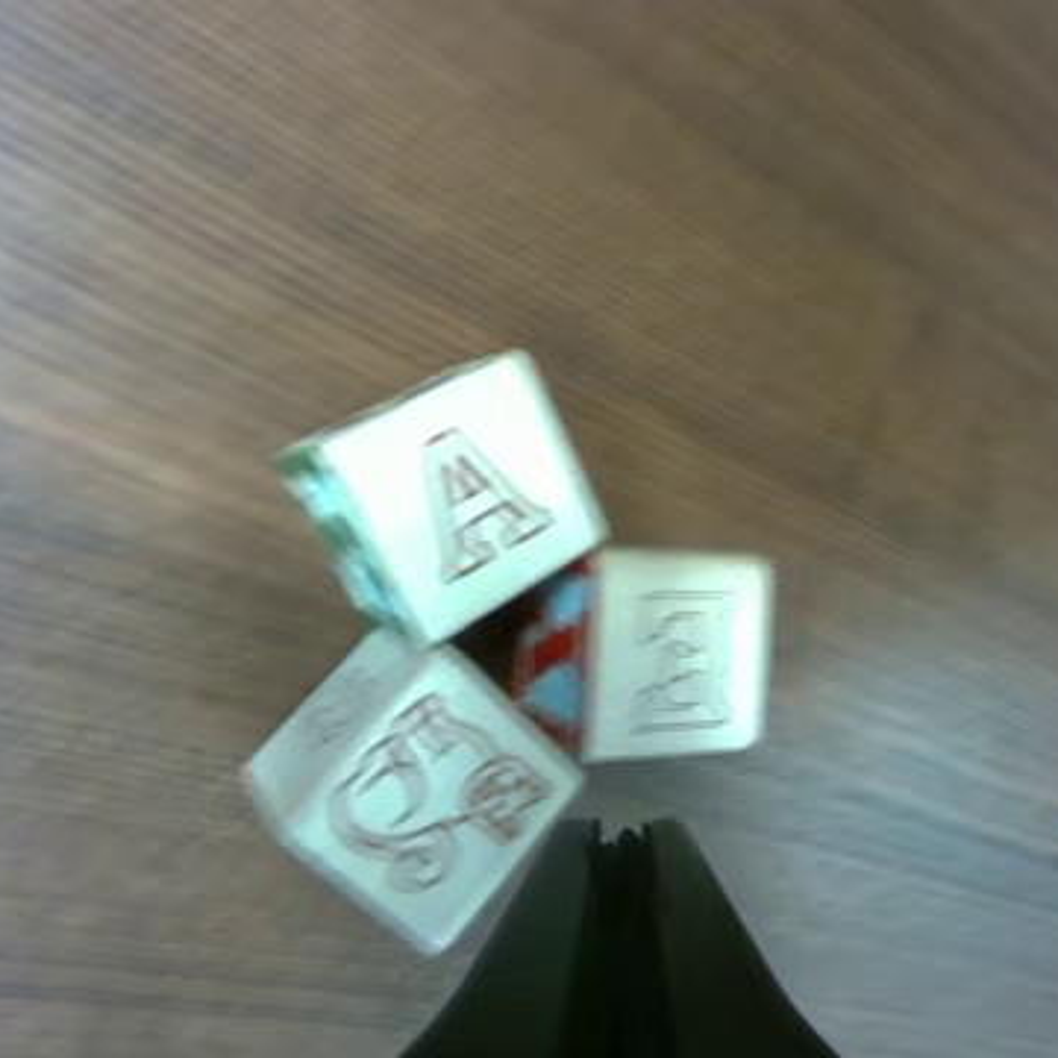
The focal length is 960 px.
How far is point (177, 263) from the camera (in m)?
0.135
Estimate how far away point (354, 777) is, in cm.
11.9
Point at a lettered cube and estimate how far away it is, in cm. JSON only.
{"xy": [645, 648], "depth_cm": 14.0}
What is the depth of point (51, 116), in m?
0.127
